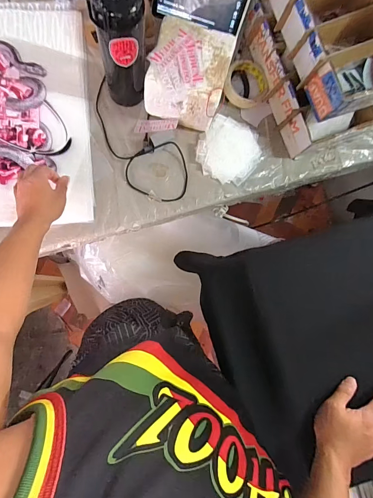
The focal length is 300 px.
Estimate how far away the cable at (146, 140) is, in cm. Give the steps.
Endpoints: (94, 108), (186, 192)
True size ≈ 25.8 cm
Size in the image = √((186 − 94)² + (192 − 108)²) = 125 px
Depth = focal length × true size ÷ size in the image = 300 × 25.8 ÷ 125 = 61.9 cm
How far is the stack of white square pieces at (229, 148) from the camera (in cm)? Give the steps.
Endpoints: (247, 124), (210, 178)
True size ≈ 13.6 cm
Size in the image = √((247 − 210)² + (178 − 124)²) = 65 px
Depth = focal length × true size ÷ size in the image = 300 × 13.6 ÷ 65 = 62.8 cm
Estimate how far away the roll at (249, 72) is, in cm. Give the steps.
Endpoints: (245, 59), (245, 109)
True size ≈ 10.5 cm
Size in the image = 109 − 59 = 50 px
Depth = focal length × true size ÷ size in the image = 300 × 10.5 ÷ 50 = 63.0 cm
